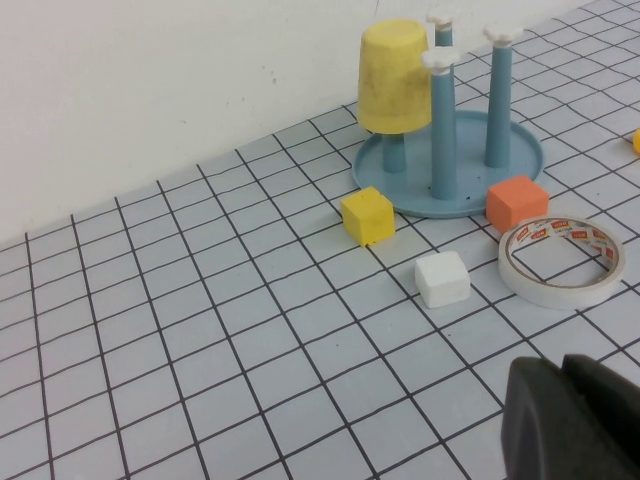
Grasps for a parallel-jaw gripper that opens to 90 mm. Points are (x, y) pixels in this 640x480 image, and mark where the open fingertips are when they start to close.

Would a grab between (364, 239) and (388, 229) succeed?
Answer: No

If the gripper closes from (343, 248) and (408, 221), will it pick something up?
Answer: Yes

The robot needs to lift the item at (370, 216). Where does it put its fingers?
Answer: [[333, 246], [408, 211]]

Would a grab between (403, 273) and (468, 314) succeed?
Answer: Yes

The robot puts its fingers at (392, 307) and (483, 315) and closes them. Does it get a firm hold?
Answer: No

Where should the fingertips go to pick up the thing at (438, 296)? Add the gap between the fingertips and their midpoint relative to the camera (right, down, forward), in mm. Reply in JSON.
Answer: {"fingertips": [[407, 297], [476, 278]], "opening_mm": 57, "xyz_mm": [95, 33, 485]}

